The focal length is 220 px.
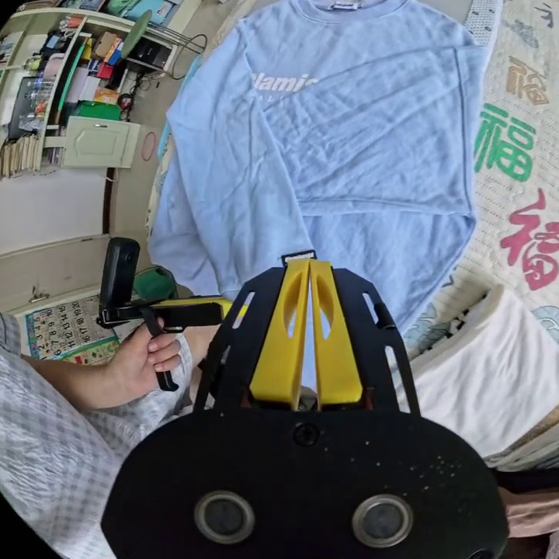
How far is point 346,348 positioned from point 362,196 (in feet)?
0.965

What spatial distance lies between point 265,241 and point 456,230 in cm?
32.8

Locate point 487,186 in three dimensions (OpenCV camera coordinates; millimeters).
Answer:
(306, -138, 208)

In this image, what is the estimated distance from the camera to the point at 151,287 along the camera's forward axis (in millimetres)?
1658

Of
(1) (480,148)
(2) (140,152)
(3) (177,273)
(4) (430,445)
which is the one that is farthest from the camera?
(2) (140,152)

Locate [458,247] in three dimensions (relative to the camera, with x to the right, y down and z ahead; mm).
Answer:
(270, -47, 256)

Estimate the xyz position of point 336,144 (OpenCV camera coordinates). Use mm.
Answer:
(87, -218, 300)

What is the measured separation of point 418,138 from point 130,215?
2.746 m

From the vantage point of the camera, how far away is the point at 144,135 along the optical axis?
171.9cm

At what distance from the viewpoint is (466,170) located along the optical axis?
21.4cm

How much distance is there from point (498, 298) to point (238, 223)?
1.520 feet

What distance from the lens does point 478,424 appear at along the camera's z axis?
259 mm

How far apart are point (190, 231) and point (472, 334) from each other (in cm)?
62.3

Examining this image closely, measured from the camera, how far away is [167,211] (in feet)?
1.830

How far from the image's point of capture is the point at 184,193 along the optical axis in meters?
0.502

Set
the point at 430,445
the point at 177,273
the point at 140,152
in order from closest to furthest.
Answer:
the point at 430,445
the point at 177,273
the point at 140,152

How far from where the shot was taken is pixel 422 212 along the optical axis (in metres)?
0.267

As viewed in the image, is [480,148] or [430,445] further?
[480,148]

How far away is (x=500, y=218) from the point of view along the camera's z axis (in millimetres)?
208

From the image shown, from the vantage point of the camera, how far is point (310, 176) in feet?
1.110

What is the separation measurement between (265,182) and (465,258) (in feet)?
1.212

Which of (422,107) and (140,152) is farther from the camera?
(140,152)

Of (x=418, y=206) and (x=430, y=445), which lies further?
(x=418, y=206)
